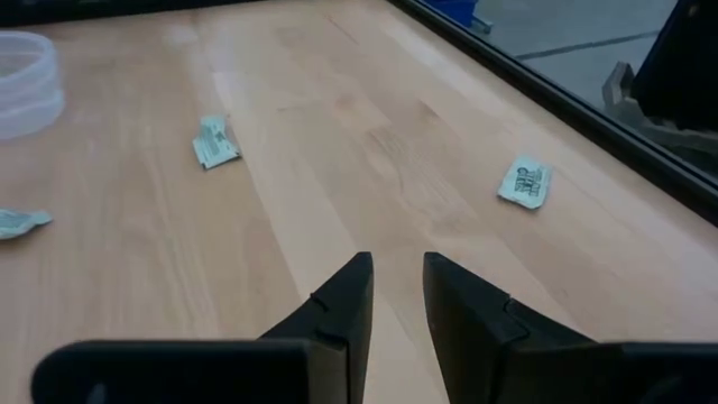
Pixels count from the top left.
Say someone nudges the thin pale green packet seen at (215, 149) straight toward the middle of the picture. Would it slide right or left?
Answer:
right
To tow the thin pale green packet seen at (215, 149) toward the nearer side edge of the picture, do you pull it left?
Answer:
yes
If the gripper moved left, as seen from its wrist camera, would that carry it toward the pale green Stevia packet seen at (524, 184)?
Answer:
no
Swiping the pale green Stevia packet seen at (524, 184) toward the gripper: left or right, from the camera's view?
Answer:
left
